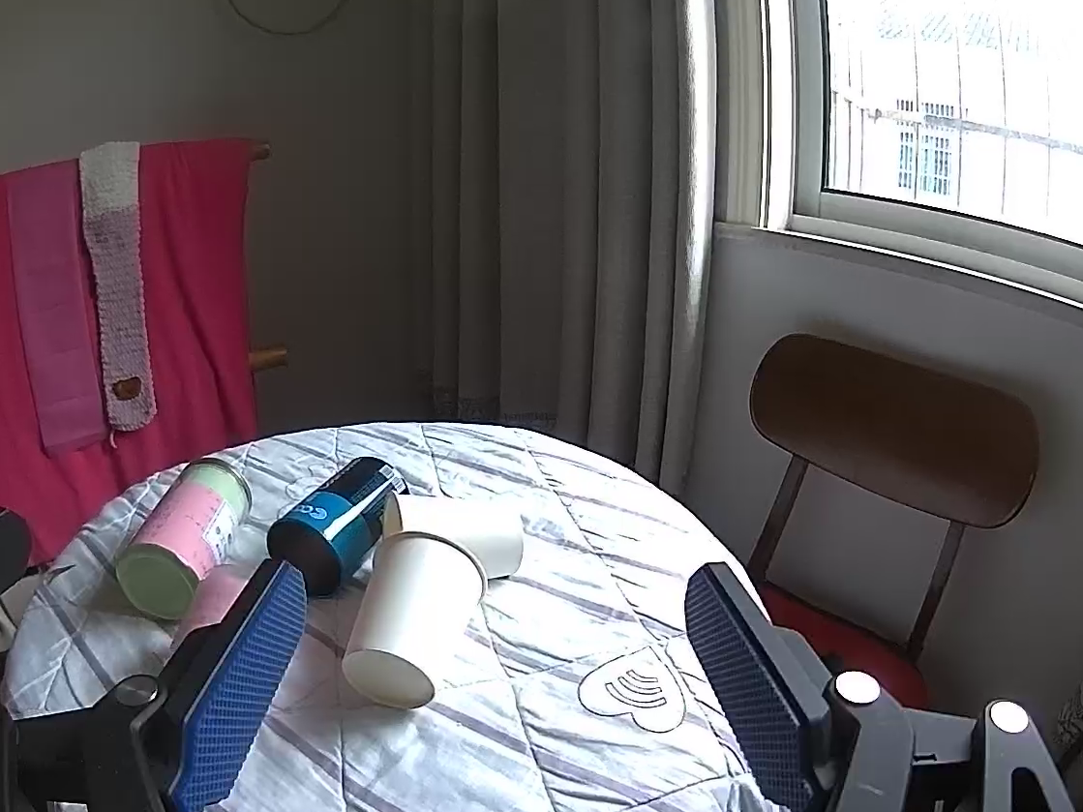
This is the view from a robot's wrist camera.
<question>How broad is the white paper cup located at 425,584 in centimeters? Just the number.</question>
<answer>5.6</answer>
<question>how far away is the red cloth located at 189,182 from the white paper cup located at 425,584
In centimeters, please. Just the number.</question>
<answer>107.4</answer>
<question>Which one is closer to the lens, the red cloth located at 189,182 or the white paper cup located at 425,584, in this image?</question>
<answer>white paper cup</answer>
